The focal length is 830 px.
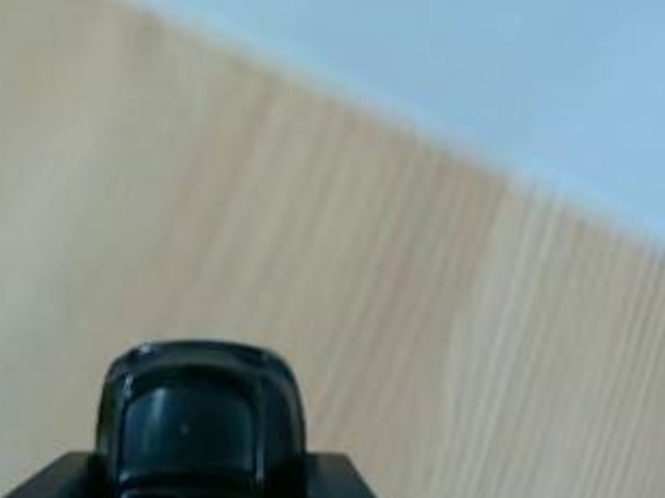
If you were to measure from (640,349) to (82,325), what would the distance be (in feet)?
0.584

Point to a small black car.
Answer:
[199,424]

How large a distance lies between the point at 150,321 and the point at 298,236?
0.054m

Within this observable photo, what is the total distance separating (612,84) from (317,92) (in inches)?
3.75

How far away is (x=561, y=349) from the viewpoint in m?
0.269

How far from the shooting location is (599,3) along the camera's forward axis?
22.0cm

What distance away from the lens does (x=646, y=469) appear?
10.31 inches

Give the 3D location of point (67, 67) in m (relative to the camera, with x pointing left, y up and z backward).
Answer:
(0.088, 0.060, -0.270)

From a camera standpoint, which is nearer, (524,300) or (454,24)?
(454,24)

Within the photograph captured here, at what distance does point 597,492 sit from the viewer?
257mm

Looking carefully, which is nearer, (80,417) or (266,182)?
(80,417)

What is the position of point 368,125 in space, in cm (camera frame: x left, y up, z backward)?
(-1.2, 4.2, -28.1)

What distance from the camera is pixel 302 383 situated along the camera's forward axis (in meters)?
0.253

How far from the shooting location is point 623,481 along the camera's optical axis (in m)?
0.260

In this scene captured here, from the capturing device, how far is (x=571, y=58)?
236 millimetres

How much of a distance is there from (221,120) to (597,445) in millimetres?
159

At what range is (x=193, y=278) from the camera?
0.257 meters
